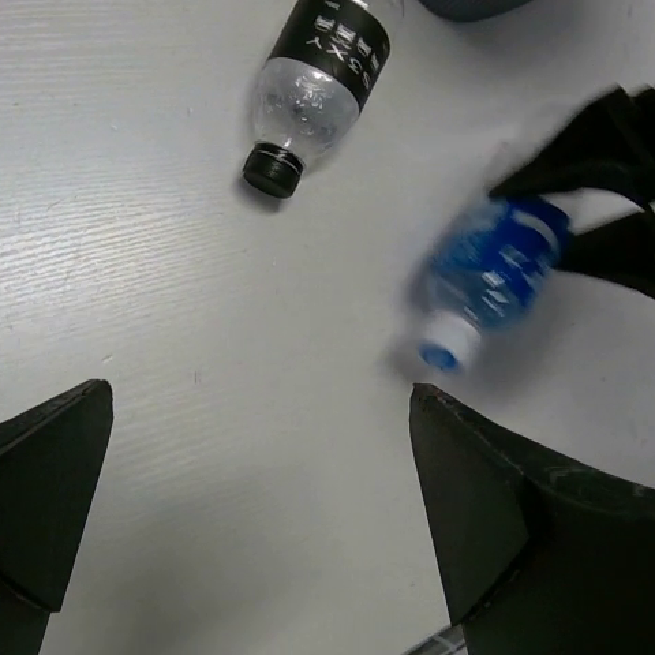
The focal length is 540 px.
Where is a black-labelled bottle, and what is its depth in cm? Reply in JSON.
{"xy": [332, 51], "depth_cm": 28.0}
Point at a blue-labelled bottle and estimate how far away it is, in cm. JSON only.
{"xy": [486, 272], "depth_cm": 29.4}
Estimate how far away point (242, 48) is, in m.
0.323
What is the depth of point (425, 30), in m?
0.383
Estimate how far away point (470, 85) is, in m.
0.395
